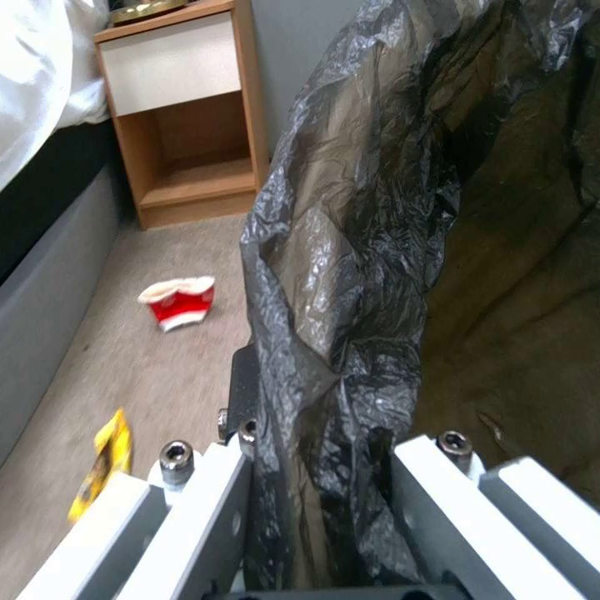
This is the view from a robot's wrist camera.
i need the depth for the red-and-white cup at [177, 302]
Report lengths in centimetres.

88.3 centimetres.

